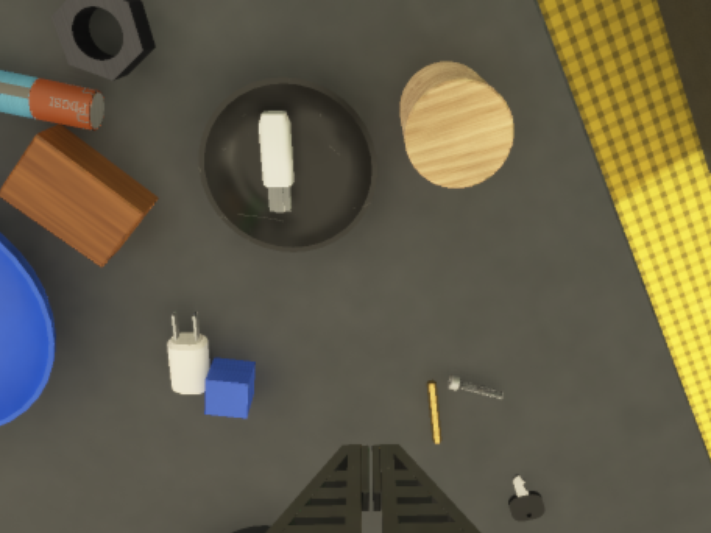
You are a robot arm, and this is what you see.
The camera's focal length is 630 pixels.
Quick one: fingertip distance to the plug seen at (187, 359)? Measure in millimeters. A rough figure will do.

The separation between the fingertips and the plug seen at (187, 359) measures 255 mm.

How far to the side of the end effector does the cylinder seen at (454, 125) lie? Measure in millimeters. A rough figure will do.

The lateral offset of the cylinder seen at (454, 125) from the gripper fingertips is 39 mm right.

My fingers need to get to the block seen at (77, 194). Left or right, up or down, forward or back, by how much each? Measure in millimeters. A rough figure will do.

Reaching the block seen at (77, 194) means the fingers travel 153 mm left, 5 mm up and 197 mm forward.

How far is it, along the gripper's heading, from the fingertips to the plug seen at (276, 159)? Measure in millimeters. A rough figure will do.

Projected onto the approach axis, the distance from the fingertips to the plug seen at (276, 159) comes to 204 mm.

What's the camera's distance to the block seen at (229, 387)? Measure in millimeters. A rough figure will do.

The block seen at (229, 387) has a depth from the camera of 388 mm.

fingertips to the nut seen at (86, 47), full move in tool frame pls
Measure in millimeters. A rough figure will do.

In the tool frame, the nut seen at (86, 47) is offset from the fingertips by 140 mm left, 76 mm up and 213 mm forward.

lateral/vertical alignment correction for the plug seen at (276, 159)
Measure in millimeters. A rough figure will do.

The alignment correction needed for the plug seen at (276, 159) in the gripper frame is 48 mm left and 21 mm up.

Is the gap between the fingertips and the driver bit seen at (434, 412) smaller than 640 mm? (yes/no)

Yes.

